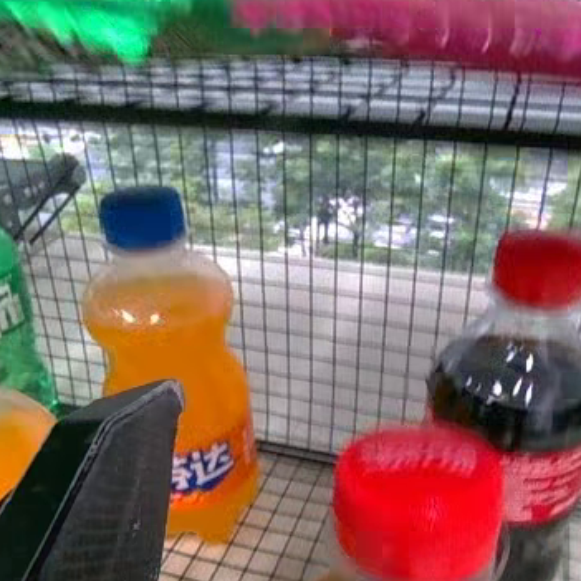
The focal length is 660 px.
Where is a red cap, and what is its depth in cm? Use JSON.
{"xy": [419, 500], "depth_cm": 11.4}
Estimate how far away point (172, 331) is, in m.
0.250
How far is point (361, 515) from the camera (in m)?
0.117
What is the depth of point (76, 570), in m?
0.066
